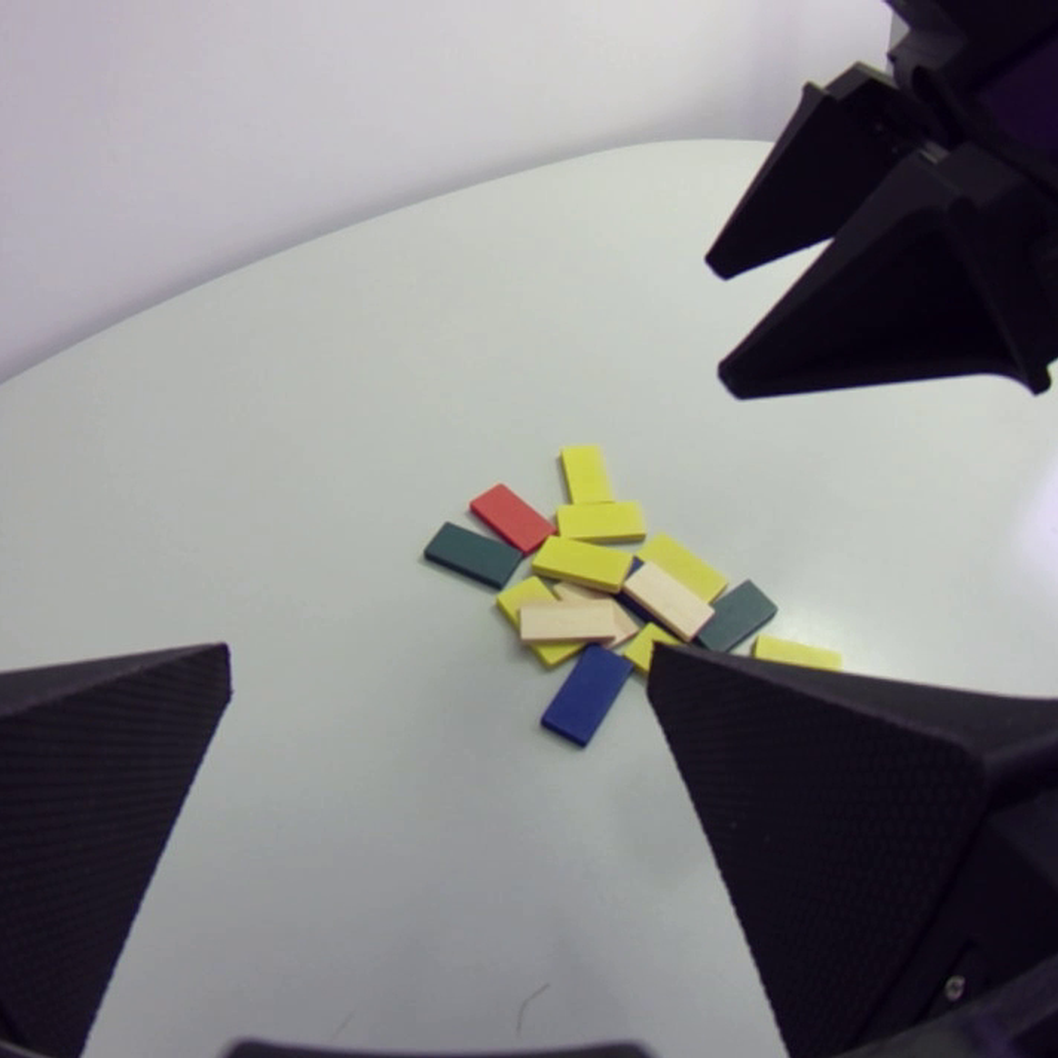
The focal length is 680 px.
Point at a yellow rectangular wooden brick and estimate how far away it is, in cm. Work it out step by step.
Position in the image: (605, 522)
Opposite edges: (557, 522), (644, 522)
Apparent span = 644 − 557 = 87 px
Actual span ≈ 4.3 cm
Distance from the camera = focal length × actual span ÷ apparent span = 680 × 4.3 ÷ 87 = 33.6 cm
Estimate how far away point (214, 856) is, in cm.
22.5
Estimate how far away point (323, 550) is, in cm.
33.1
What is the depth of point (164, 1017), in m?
0.177
